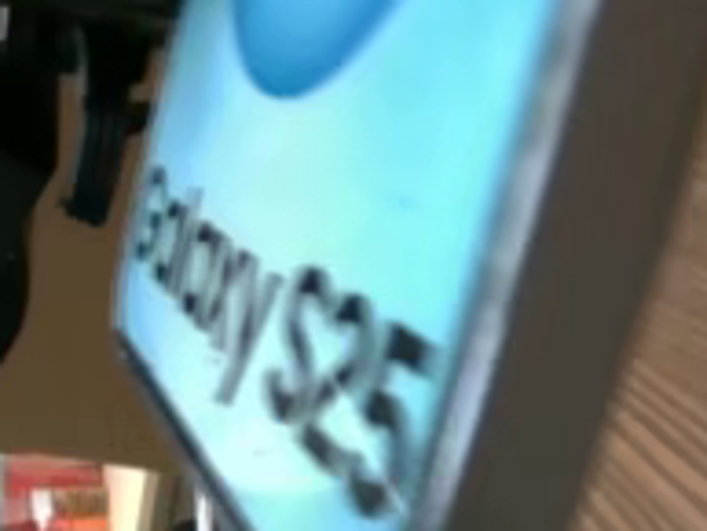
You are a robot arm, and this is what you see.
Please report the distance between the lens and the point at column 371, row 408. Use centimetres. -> 5.5 centimetres
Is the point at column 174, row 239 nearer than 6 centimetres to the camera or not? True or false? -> False
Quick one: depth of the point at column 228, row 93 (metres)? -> 0.086 metres
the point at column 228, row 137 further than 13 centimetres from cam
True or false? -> False
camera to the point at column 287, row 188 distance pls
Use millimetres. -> 71 millimetres
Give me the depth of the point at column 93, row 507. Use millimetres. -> 2246 millimetres
